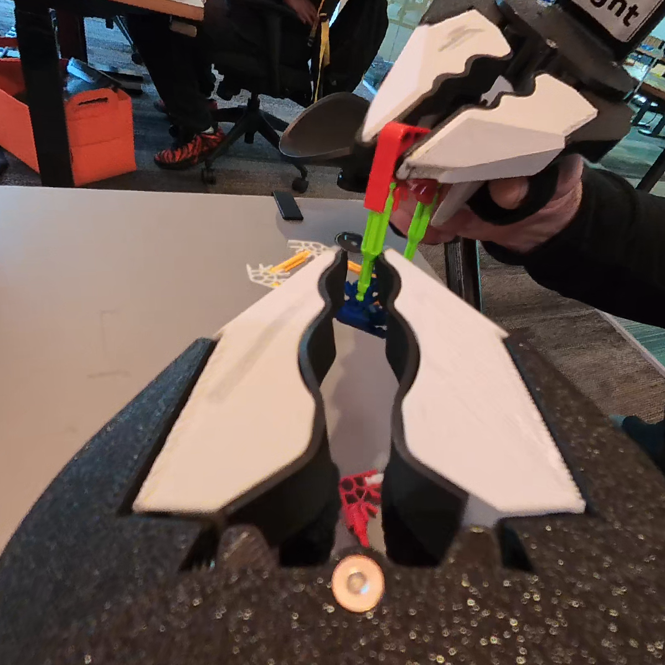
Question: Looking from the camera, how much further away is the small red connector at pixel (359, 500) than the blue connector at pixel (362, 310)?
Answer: Approximately 3.3 inches.

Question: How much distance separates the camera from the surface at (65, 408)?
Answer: Somewhere near 9.2 inches.

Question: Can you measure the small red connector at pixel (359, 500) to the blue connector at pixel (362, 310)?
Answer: Roughly 4.9 inches in a straight line.

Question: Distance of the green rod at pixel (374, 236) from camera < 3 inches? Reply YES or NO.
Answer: NO

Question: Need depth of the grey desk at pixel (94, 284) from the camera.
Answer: Around 11.6 inches.

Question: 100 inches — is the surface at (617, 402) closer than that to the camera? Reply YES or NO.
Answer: YES

